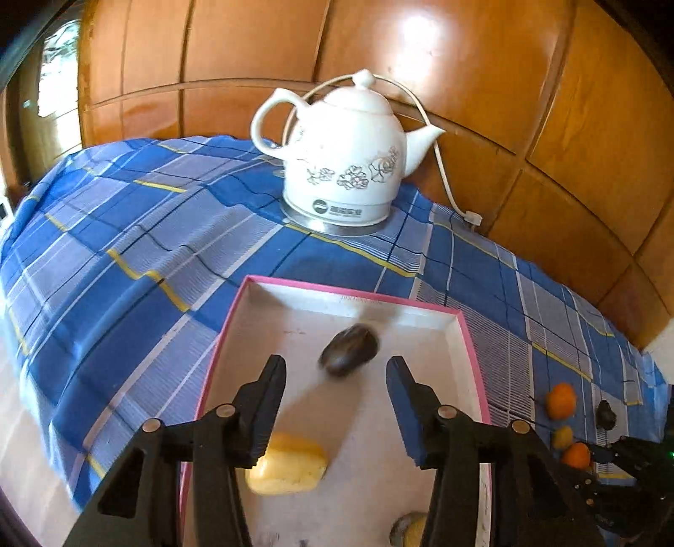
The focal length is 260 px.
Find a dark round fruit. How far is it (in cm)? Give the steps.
Location: (349, 351)
Edges: (321, 368), (376, 332)
Apparent size = sqrt((376 - 321)^2 + (368 - 332)^2) = 66 px
Real size: about 4.8 cm
Distance from the camera = focal length * real size / apparent size = 260 * 4.8 / 66 = 18.9 cm
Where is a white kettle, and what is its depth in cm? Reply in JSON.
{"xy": [341, 160], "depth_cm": 24.1}
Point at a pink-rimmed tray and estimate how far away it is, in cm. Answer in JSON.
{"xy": [429, 365], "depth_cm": 20.0}
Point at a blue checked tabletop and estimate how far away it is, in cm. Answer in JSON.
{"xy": [127, 236], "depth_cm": 21.5}
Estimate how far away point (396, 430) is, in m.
0.159
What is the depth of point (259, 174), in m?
0.358
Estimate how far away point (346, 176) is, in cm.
25.0
